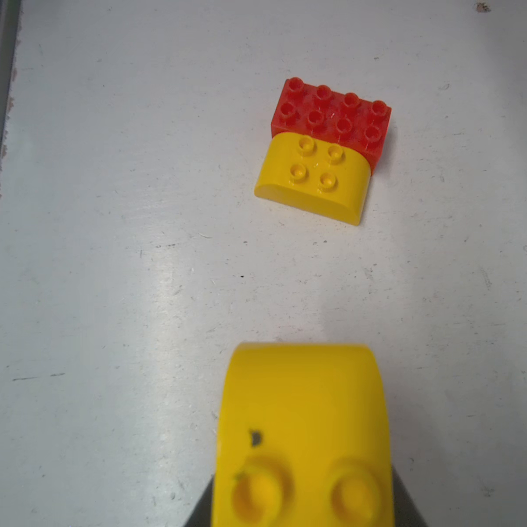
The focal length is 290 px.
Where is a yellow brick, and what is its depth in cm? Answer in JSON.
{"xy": [314, 174], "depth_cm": 15.9}
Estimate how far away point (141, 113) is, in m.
0.187
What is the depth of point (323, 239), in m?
0.169
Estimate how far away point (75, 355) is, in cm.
15.0
